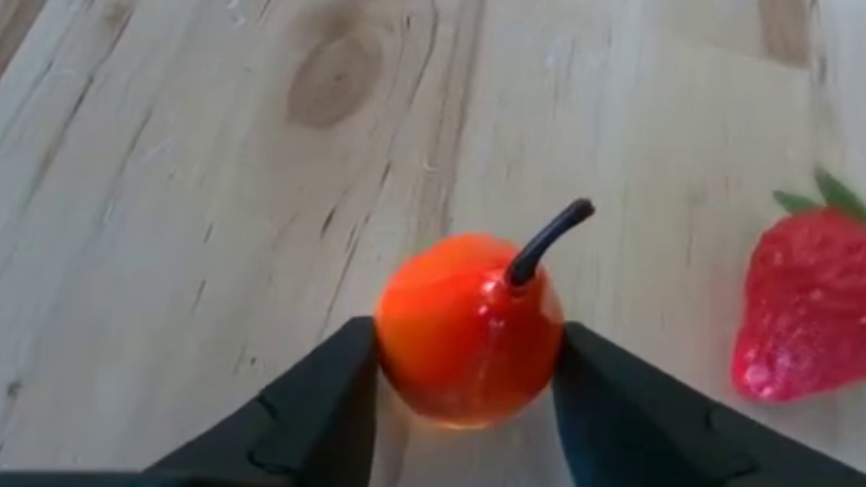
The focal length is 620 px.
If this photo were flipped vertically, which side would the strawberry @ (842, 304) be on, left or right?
right
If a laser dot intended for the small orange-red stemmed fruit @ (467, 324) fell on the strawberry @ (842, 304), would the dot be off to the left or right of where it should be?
right
